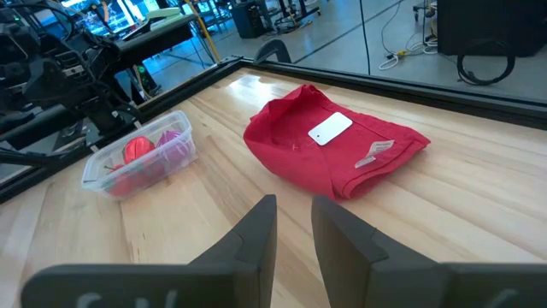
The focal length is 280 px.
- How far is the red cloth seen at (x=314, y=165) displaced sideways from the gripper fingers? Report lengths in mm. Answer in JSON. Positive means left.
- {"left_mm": -35}
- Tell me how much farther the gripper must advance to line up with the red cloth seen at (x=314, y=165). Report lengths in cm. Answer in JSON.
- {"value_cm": 17.4}
